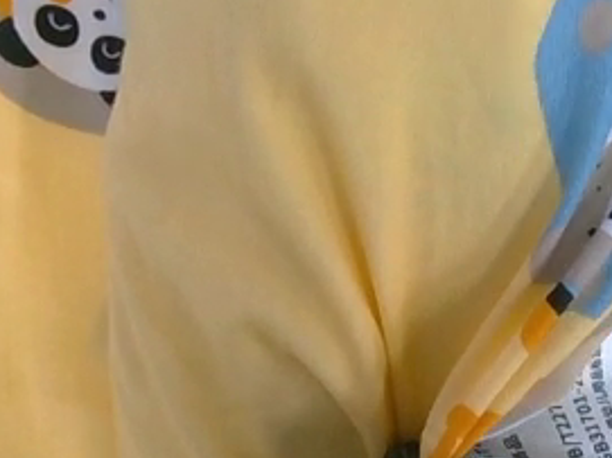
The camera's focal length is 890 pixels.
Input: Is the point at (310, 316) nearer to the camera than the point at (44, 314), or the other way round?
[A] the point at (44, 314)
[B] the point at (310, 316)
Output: [B] the point at (310, 316)
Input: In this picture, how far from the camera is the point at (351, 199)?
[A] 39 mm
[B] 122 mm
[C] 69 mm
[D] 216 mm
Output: [B] 122 mm
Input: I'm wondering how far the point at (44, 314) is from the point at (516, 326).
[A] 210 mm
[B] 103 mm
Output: [B] 103 mm
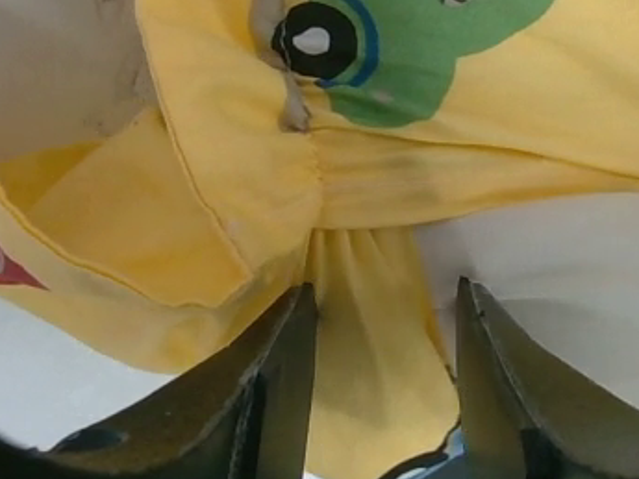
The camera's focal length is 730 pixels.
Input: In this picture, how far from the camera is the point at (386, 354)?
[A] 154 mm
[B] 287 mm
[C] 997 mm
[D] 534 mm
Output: [A] 154 mm
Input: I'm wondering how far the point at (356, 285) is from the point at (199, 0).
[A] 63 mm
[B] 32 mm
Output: [A] 63 mm
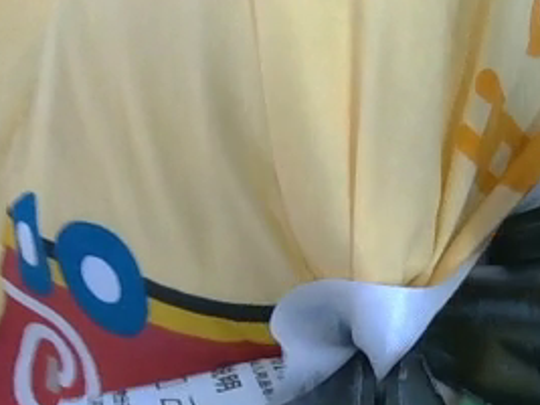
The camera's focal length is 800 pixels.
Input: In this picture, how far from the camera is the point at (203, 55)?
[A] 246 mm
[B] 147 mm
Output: [B] 147 mm
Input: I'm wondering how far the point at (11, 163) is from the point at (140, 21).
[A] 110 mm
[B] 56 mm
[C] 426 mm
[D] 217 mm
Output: [B] 56 mm
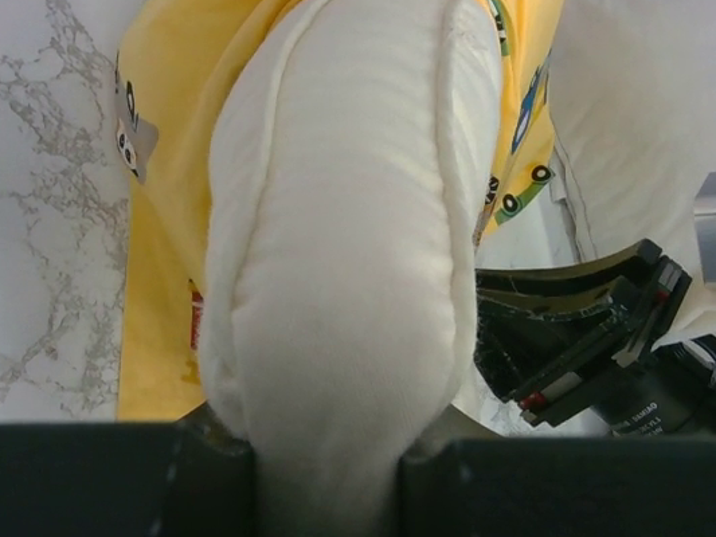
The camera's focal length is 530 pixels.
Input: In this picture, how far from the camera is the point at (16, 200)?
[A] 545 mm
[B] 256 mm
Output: [B] 256 mm
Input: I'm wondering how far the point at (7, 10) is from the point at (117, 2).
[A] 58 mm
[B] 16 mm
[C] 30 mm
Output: [A] 58 mm
